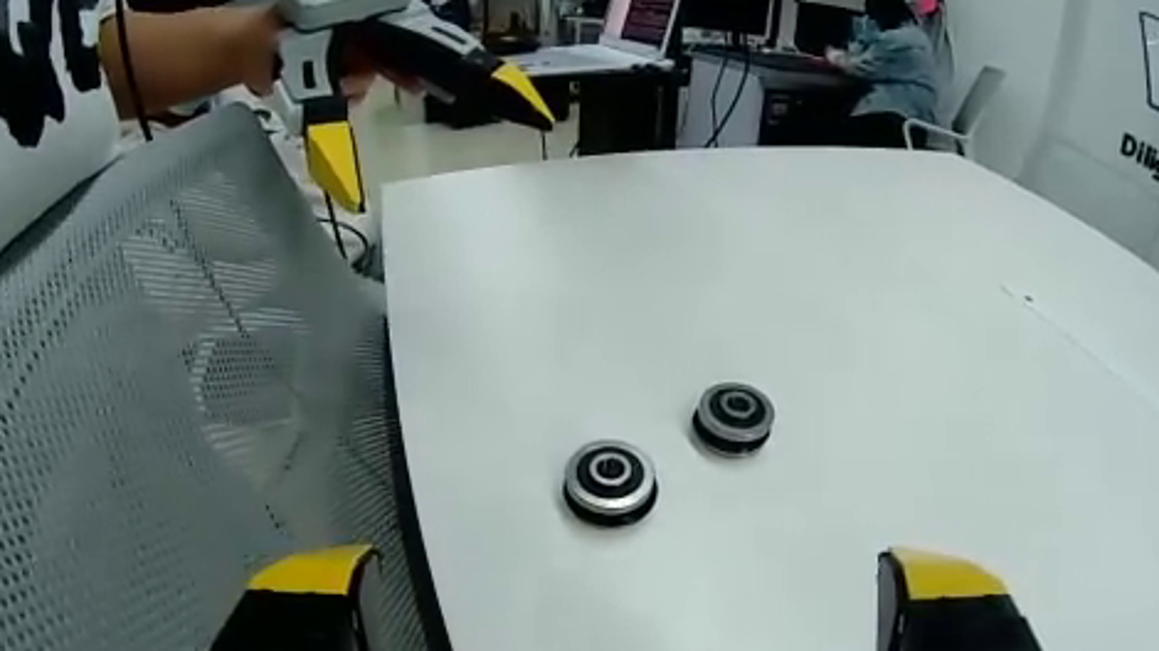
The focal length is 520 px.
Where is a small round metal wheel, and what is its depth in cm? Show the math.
Pixel: (607, 484)
Edge pixels: (565, 484), (657, 484)
Size in the image = 657 - 565 = 92 px
Actual size ≈ 4.2 cm
Distance from the camera = focal length × actual size / size in the image = 520 × 4.2 / 92 = 23.7 cm
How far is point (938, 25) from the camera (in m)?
1.84
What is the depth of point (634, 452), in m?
0.24
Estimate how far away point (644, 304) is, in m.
0.38
